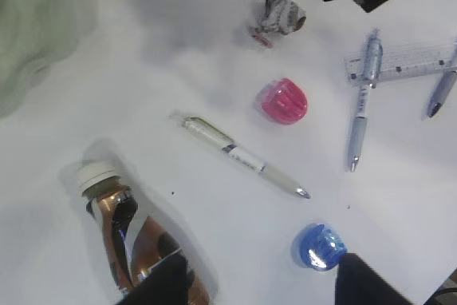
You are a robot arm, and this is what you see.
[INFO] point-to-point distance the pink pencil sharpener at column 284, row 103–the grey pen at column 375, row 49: 113 millimeters
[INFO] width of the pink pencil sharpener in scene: 40 millimeters
